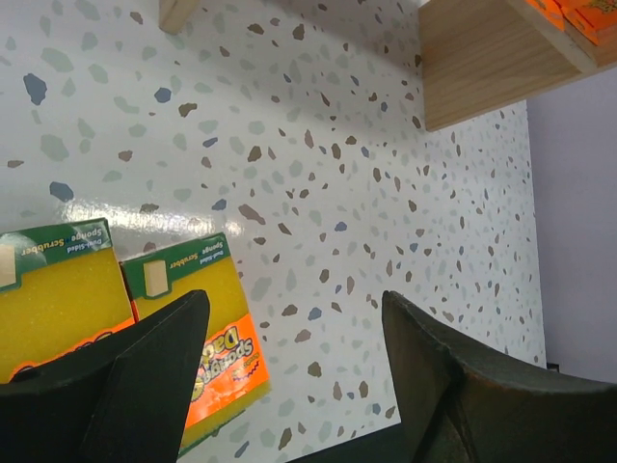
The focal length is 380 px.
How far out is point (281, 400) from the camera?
0.357 m

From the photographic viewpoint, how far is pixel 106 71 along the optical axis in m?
0.289

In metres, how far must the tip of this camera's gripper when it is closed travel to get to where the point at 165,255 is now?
0.125

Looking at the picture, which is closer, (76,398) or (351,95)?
(76,398)

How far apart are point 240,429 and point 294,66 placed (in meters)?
0.368

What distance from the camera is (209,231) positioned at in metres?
0.329

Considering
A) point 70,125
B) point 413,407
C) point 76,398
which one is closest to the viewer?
point 76,398

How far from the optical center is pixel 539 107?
0.821 m

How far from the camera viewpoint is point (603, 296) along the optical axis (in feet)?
2.328

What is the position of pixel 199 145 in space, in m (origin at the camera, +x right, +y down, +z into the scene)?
(-0.102, -0.079, 0.331)

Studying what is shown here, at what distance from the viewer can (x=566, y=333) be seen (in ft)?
2.464

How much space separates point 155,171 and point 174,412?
23.8 centimetres

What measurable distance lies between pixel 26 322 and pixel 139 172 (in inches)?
5.60

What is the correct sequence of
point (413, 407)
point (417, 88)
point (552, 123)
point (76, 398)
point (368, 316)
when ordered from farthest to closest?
1. point (552, 123)
2. point (417, 88)
3. point (368, 316)
4. point (413, 407)
5. point (76, 398)

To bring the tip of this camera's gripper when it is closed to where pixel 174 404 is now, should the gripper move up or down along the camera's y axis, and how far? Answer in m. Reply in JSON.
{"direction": "down", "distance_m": 0.026}

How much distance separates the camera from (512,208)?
0.717m

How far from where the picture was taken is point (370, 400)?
43.0 cm

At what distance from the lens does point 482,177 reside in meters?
0.653

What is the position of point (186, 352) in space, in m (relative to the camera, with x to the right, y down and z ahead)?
(-0.041, 0.038, 0.120)

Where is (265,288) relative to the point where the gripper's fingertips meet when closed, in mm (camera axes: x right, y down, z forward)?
(-39, 27, 210)

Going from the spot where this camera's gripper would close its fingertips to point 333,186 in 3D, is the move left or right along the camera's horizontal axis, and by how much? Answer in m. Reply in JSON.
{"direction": "right", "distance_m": 0.029}

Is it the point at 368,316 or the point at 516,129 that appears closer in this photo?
the point at 368,316

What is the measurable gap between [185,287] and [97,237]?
0.060m

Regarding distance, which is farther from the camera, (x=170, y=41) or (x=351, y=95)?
(x=351, y=95)

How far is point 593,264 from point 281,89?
0.698m

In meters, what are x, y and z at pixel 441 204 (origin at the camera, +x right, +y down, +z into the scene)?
(0.189, -0.046, 0.562)

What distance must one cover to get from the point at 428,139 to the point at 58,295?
50.4cm
